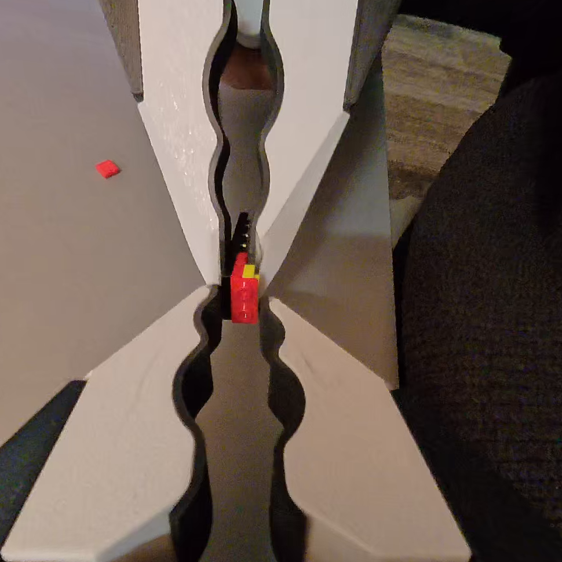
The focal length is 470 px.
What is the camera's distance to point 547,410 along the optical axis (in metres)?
0.148

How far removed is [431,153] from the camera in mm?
1554

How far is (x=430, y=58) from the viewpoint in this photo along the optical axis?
1891 millimetres

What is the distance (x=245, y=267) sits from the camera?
0.147 m

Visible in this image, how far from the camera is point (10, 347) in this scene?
0.168 metres

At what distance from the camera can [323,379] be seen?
9.6 cm

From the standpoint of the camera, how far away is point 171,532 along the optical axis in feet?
0.205

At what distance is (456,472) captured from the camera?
0.075 m

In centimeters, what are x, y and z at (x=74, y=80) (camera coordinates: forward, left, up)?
(26.4, 11.4, 10.6)

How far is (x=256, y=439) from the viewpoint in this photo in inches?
6.67
